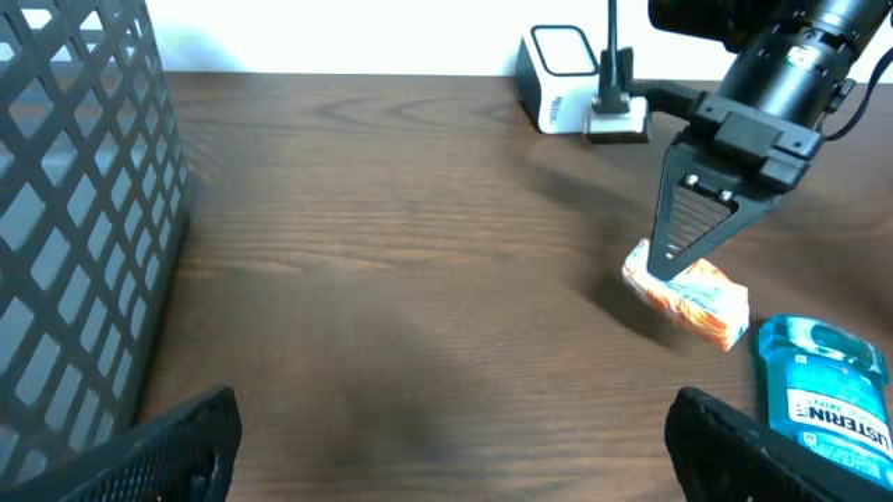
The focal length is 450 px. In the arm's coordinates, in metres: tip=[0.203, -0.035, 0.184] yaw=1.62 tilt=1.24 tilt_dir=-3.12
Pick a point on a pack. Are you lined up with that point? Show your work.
Pack: pixel (701, 296)
Going straight down, the gripper lands: below the image
Error right in the image: about 0.167 m
Error up in the image: about 0.135 m
Image right, in the arm's axes = (cos(yaw), sin(yaw)) = (cos(1.62), sin(1.62)) = (-0.049, 0.999)
Image up, in the arm's axes = (-sin(yaw), cos(yaw)) = (-0.999, -0.049)
Move = error right * image right + error up * image up = 0.167 * (-0.049, 0.999) + 0.135 * (-0.999, -0.049) = (-0.143, 0.160) m
New position = tip + move = (0.203, -0.035) + (-0.143, 0.160) = (0.060, 0.125) m
Distance to move = sqrt((-0.143)^2 + 0.160^2) = 0.215 m
Lined up (within 0.02 m)? 0.215 >= 0.02, so no
